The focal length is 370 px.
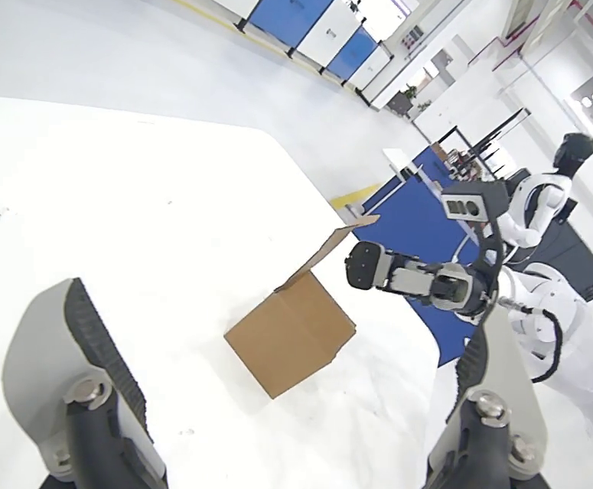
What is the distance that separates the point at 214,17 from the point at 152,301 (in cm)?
450.8

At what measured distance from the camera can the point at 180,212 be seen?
17.04 inches

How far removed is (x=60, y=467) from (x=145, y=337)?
0.234 metres

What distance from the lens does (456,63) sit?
6.724 metres

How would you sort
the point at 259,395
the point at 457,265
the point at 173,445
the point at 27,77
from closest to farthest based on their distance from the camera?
the point at 173,445, the point at 259,395, the point at 457,265, the point at 27,77

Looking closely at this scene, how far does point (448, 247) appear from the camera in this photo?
1.181 m

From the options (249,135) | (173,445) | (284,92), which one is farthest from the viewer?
(284,92)

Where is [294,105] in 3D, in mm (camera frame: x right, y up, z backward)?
(-25, 1465, -4072)

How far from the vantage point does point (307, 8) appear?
4.747m

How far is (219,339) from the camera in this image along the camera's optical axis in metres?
0.346

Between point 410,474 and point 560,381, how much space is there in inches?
8.53

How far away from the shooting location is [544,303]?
0.413m

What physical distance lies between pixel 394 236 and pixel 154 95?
160.0cm

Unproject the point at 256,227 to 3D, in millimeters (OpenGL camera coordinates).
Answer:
(-57, 23, -534)

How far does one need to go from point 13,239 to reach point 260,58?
4.566 meters

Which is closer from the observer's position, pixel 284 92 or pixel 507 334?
pixel 507 334

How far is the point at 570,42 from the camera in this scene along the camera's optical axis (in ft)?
20.094

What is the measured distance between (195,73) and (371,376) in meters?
2.745

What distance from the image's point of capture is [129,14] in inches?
100.55

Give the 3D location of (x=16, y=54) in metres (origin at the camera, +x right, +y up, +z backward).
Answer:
(-1.119, 0.763, -1.484)

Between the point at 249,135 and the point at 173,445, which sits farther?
the point at 249,135

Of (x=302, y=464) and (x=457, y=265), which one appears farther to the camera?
(x=457, y=265)

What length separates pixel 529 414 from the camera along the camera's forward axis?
0.271 feet
